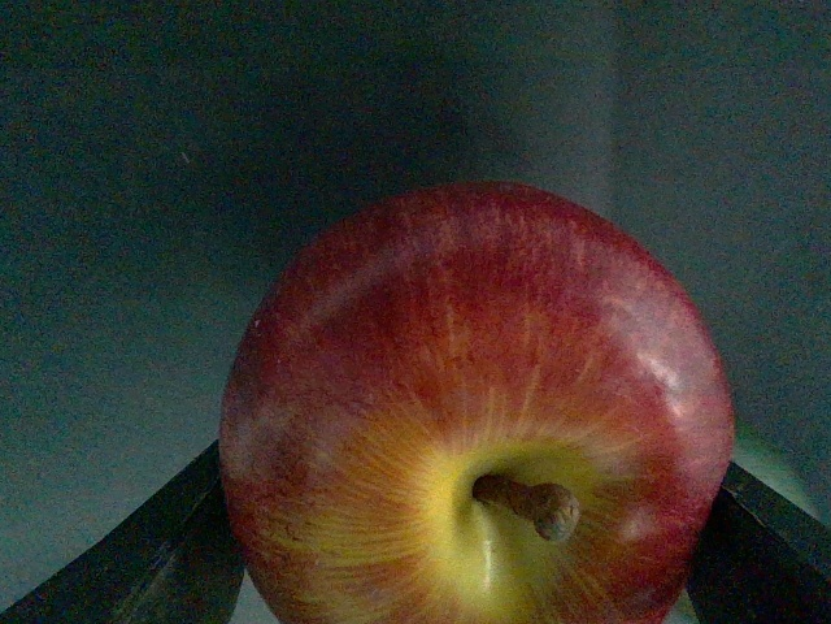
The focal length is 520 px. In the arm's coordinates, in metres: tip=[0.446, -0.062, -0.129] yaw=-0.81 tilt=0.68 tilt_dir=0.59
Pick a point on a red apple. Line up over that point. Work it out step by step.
Red apple: at (474, 417)
Going straight down, the gripper lands at: (456, 434)
Error right in the picture ≈ -0.006 m, ignoring height (the point only appears right of the landing spot because of the viewpoint)
Error up in the picture ≈ 0.005 m
Picture right, in the arm's axes = (cos(yaw), sin(yaw)) = (cos(-0.81), sin(-0.81)) = (0.689, -0.724)
Picture up, in the arm's axes = (-sin(yaw), cos(yaw)) = (0.724, 0.689)
Move = error right * picture right + error up * picture up = -0.006 * (0.689, -0.724) + 0.005 * (0.724, 0.689) = (-0.001, 0.008) m
New position = tip + move = (0.446, -0.062) + (-0.001, 0.008) = (0.445, -0.054) m
Length of the move = sqrt((-0.001)^2 + 0.008^2) = 0.008 m
Lined up already (within 0.02 m)? 0.008 < 0.02, so yes
